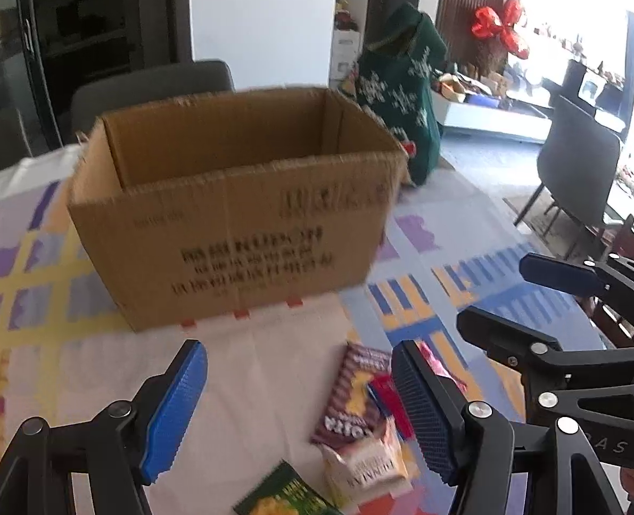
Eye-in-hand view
Identify the one closer to the camera: pixel 191,203 or pixel 86,19.
A) pixel 86,19
B) pixel 191,203
B)
Identify the one closer to the camera: pixel 142,38 or pixel 427,201.
A) pixel 427,201
B) pixel 142,38
A)
Identify the one closer to the camera: pixel 309,10 or pixel 507,75.
A) pixel 507,75
B) pixel 309,10
B)
Where along the depth axis is pixel 277,26, counting from the camera?
A) 1868 mm
B) 1101 mm
B)
